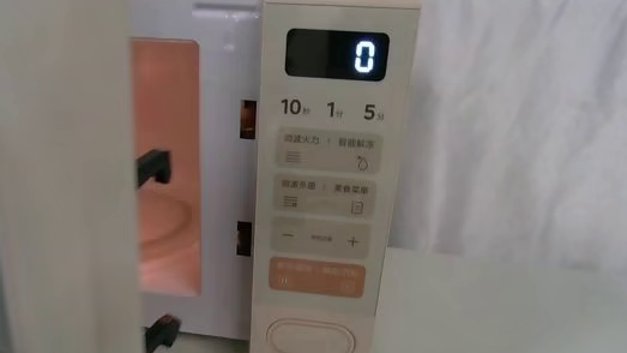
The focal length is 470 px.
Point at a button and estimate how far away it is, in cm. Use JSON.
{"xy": [320, 340], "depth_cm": 30.2}
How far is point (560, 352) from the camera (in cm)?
37.5
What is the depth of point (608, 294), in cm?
46.6
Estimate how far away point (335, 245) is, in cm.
27.7
